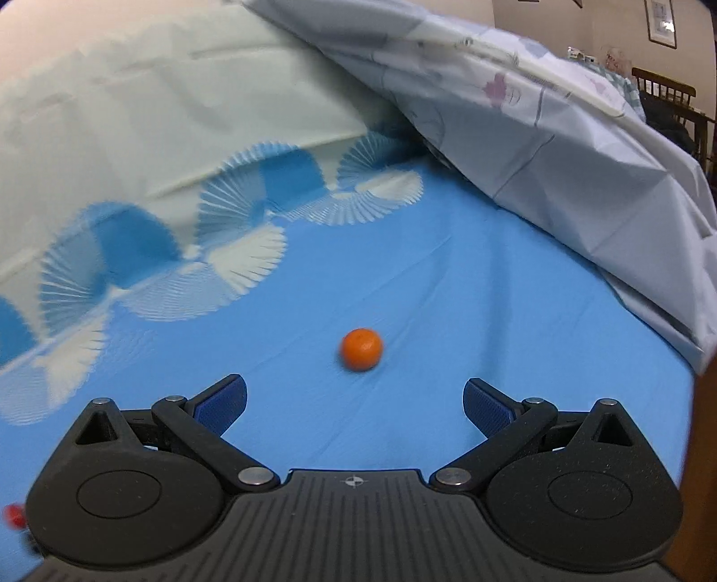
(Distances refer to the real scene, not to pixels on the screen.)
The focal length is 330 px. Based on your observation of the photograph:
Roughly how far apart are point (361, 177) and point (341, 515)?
66.6 centimetres

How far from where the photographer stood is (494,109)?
42.1cm

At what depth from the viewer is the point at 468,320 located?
1.081 ft

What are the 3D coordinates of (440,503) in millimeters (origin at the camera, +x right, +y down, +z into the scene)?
(15, 35, 49)

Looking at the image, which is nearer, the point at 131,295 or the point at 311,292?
the point at 311,292

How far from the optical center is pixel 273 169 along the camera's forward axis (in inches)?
21.36

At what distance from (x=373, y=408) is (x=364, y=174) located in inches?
20.49

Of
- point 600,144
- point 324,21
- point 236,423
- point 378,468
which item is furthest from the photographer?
point 324,21

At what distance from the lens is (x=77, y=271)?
1.235 ft

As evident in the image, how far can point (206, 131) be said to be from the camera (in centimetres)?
45.0

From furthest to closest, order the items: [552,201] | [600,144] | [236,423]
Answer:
[552,201]
[600,144]
[236,423]

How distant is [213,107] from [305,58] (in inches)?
8.17

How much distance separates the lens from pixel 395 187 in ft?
1.940

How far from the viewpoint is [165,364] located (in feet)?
1.063

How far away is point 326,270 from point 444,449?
0.875 ft

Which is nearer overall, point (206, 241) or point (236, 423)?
point (236, 423)

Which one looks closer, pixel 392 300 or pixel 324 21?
pixel 392 300

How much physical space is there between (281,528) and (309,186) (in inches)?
24.36

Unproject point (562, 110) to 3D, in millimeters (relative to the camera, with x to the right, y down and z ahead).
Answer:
(273, -252, 329)

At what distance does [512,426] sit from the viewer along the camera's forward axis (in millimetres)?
75

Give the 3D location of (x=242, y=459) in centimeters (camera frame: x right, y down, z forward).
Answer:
(-2.4, 3.4, 6.3)

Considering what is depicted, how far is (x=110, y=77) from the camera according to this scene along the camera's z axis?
1.052ft

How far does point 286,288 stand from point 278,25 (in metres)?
0.510
